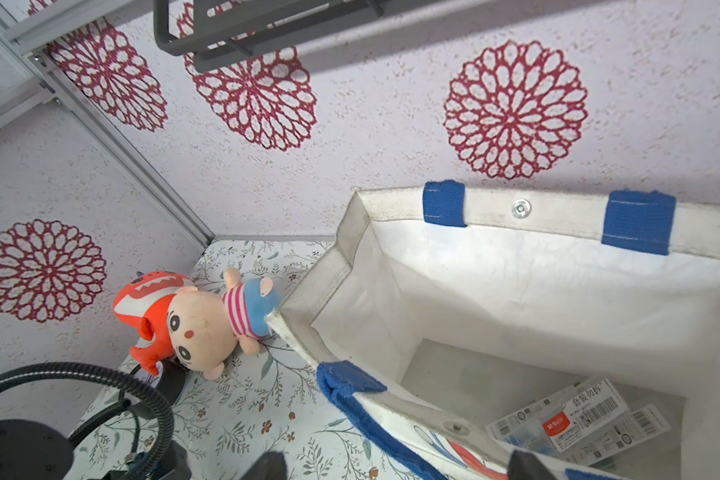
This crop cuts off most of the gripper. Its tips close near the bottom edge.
What's the approach-axis offset to the canvas bag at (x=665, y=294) from the fingertips?

About 140 mm.

How should I move, left or right, to get my gripper in line with the canvas bag?

Right.

